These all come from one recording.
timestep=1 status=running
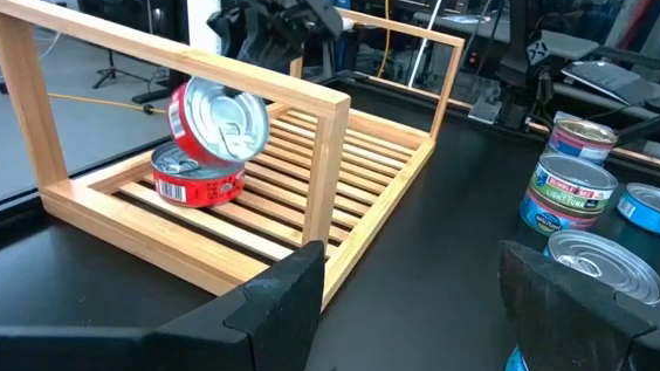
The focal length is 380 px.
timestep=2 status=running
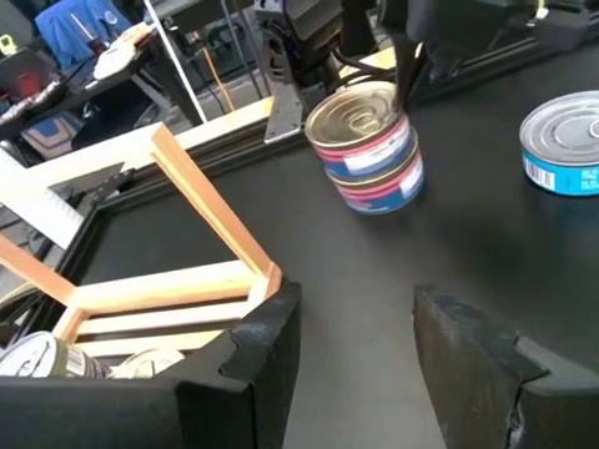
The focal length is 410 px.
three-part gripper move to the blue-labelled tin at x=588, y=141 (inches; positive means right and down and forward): 7, -1, 8
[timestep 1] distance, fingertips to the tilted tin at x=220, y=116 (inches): 11
